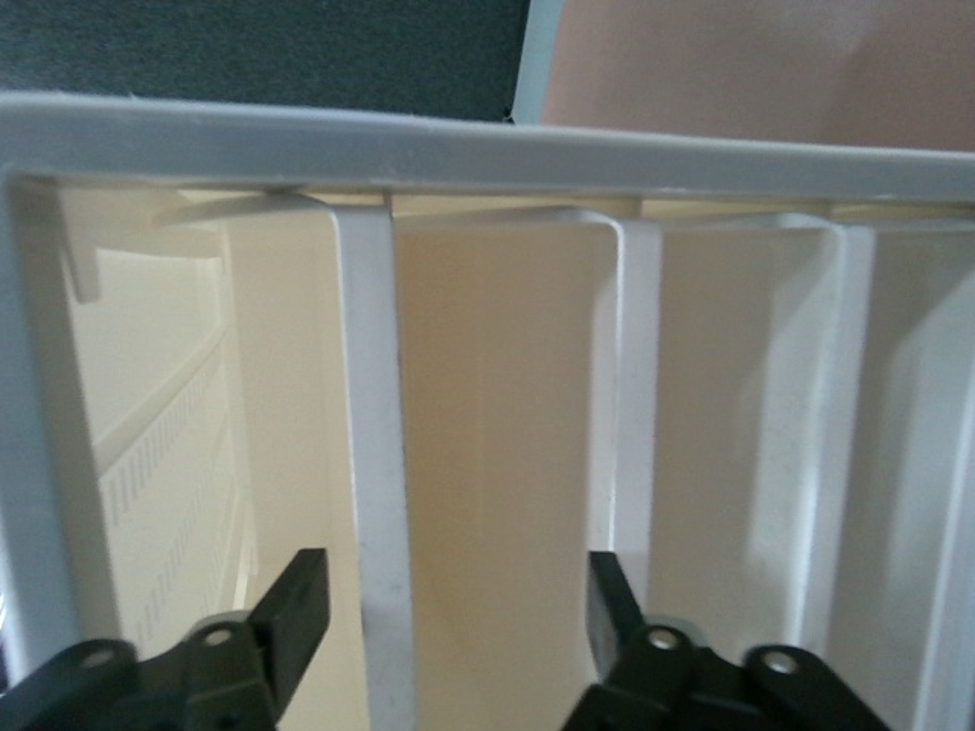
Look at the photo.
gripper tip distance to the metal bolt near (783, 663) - 8.8 centimetres.
